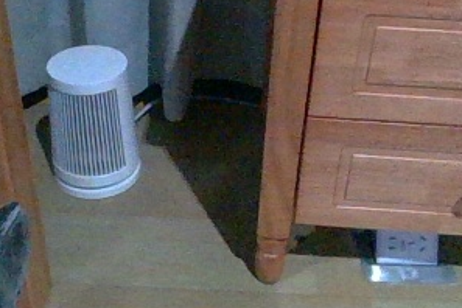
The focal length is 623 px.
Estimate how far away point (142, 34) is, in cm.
99.8
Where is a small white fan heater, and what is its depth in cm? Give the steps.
Pixel: (92, 120)
Edge pixels: (90, 44), (97, 198)
Apparent size = √((97 - 90)² + (198 - 44)²) = 154 px
Real size ≈ 22.4 cm
Distance from the camera = focal length · real size / apparent size = 623 · 22.4 / 154 = 90.6 cm
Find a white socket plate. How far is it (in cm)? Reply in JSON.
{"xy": [406, 250], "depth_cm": 83.1}
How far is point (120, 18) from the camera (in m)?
0.96
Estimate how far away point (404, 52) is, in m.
0.59
